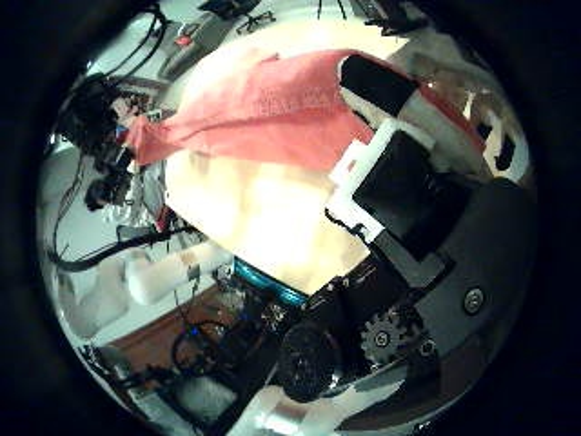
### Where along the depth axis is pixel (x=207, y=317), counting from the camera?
about 1107 millimeters

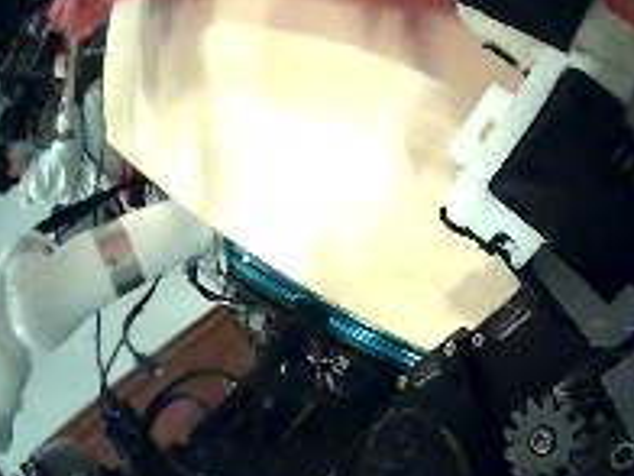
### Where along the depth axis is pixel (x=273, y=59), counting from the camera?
about 142 millimeters

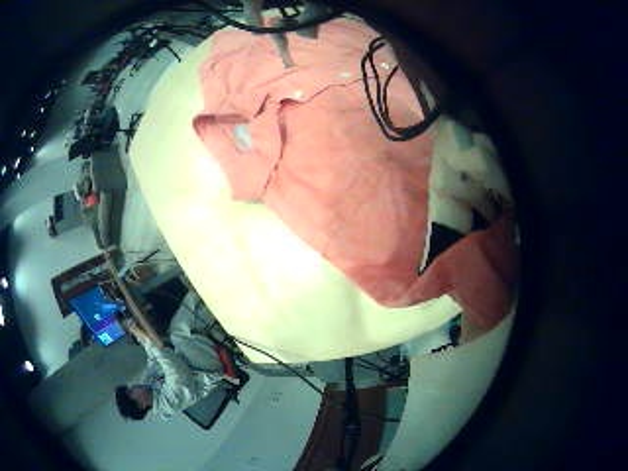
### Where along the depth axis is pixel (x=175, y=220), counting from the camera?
about 297 millimeters

